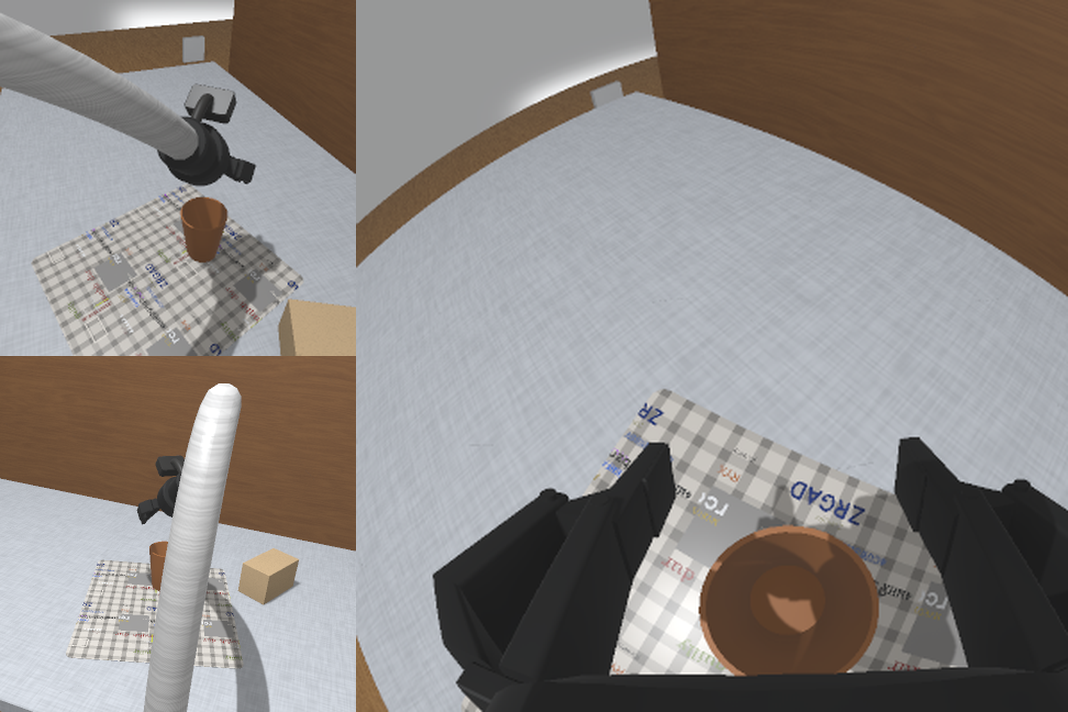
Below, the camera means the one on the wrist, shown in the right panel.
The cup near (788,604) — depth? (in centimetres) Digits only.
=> 22
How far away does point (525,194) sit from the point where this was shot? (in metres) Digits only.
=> 0.57
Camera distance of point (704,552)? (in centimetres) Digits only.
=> 25
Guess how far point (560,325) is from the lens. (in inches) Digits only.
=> 15
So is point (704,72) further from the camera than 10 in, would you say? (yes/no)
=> yes
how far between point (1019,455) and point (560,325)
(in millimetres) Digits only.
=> 443
